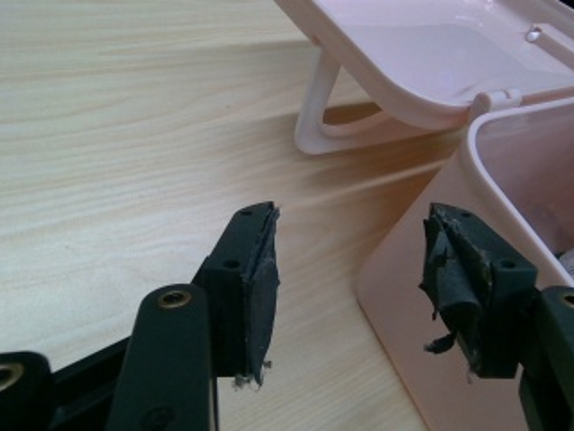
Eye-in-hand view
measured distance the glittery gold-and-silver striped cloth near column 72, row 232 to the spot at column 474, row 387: not found
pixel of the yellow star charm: yellow star charm not visible
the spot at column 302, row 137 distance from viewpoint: 24.2 centimetres
